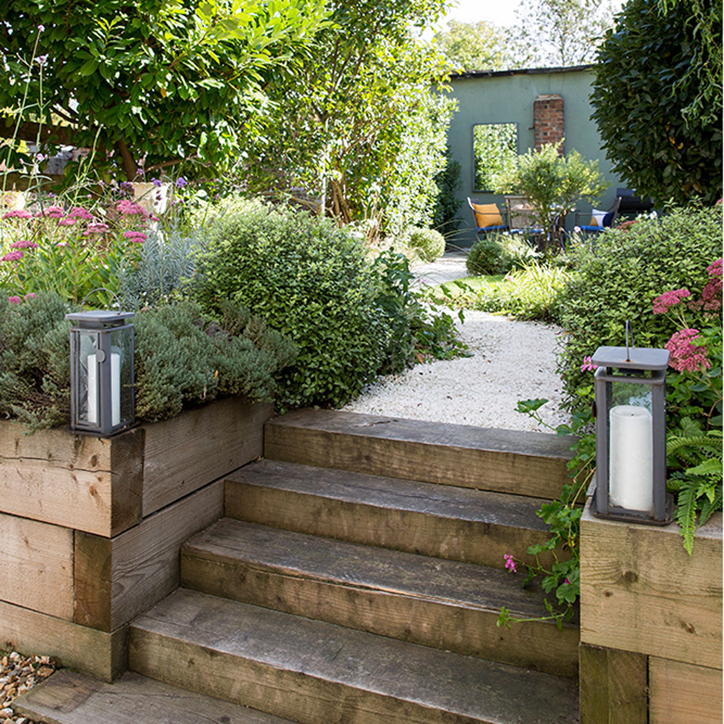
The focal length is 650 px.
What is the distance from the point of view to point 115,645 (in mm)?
1856

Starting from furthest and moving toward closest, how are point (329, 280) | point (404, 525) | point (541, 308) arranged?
1. point (541, 308)
2. point (329, 280)
3. point (404, 525)

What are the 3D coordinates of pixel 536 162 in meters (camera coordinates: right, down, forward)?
(2.19, -2.50, 8.12)

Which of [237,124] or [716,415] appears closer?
[716,415]

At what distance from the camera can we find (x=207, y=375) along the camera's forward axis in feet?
6.89

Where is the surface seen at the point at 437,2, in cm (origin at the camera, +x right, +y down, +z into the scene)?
(72, -345, 622)

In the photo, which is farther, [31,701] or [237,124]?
[237,124]

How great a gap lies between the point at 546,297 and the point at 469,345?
1.17 meters

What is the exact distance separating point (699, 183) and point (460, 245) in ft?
33.0

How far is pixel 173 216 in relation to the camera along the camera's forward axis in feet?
12.6

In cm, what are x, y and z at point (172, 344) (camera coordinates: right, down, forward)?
(-60, -6, 206)

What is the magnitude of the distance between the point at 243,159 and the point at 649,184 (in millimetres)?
2995

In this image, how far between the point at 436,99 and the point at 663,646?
10.8 metres

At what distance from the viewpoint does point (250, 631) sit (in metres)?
1.87

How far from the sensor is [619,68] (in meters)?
3.41

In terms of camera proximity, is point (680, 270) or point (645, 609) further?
point (680, 270)

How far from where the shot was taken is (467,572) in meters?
1.89

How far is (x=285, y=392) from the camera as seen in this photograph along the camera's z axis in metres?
2.61

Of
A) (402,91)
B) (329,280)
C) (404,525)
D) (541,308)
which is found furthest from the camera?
(402,91)

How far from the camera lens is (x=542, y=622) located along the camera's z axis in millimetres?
1654

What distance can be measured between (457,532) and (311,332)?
104 cm

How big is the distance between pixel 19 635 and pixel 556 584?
63.8 inches

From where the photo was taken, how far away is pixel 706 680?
51.7 inches
